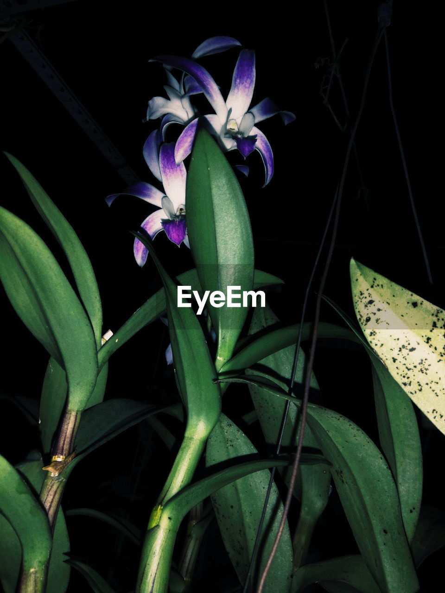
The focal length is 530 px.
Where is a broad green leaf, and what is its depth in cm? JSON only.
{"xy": [272, 425], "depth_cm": 31.4}
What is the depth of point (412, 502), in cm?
26.5
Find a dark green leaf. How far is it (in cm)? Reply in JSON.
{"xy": [396, 434], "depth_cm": 26.6}
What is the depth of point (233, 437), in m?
0.29
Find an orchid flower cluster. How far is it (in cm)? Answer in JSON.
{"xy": [217, 123], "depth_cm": 28.3}
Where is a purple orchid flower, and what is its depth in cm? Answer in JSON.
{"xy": [230, 110], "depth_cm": 28.2}
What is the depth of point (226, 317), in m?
0.26
